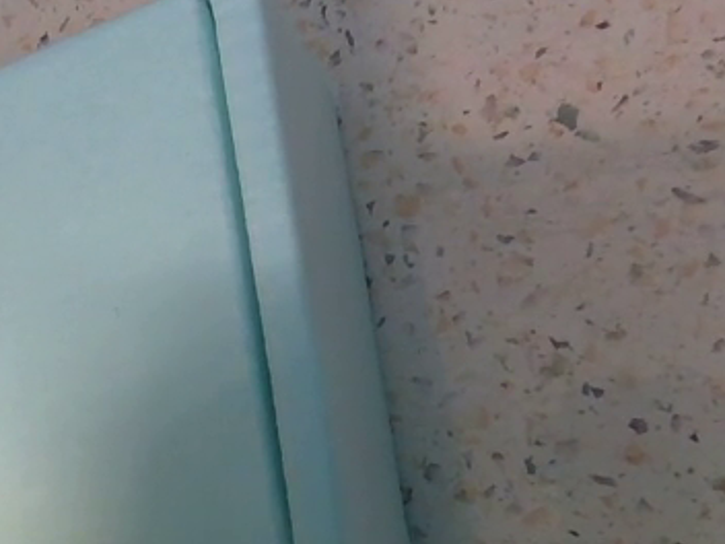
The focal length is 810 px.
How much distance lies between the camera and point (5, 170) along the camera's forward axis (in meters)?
0.105

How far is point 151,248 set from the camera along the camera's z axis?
0.322 feet

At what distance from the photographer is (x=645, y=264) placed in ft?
0.403

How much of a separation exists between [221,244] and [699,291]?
0.068 metres

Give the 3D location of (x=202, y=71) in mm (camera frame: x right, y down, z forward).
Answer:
(-20, -25, 102)

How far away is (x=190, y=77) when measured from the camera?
102mm

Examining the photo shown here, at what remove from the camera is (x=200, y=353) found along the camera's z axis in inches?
3.69

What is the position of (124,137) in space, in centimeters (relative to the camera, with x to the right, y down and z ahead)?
(-3.0, -1.7, 10.2)

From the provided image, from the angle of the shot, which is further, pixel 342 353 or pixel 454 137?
pixel 454 137

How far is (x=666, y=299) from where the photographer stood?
121mm

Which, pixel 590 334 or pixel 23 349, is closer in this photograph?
pixel 23 349

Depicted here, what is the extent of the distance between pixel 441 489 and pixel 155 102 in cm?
7.0

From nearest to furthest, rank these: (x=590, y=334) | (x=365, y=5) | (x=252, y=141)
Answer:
(x=252, y=141) < (x=590, y=334) < (x=365, y=5)

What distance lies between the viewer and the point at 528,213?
0.129 m

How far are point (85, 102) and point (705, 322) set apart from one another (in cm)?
9.0

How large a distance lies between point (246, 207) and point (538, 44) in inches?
2.44

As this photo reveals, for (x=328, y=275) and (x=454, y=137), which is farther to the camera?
(x=454, y=137)

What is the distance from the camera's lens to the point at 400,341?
130 millimetres

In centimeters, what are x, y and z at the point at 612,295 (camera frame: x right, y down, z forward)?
(3.6, 0.4, 12.3)

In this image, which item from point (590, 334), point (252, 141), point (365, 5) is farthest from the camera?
point (365, 5)

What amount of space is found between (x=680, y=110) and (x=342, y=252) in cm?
5.3

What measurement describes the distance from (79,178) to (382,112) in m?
0.056

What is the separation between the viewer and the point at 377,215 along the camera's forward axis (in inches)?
5.34
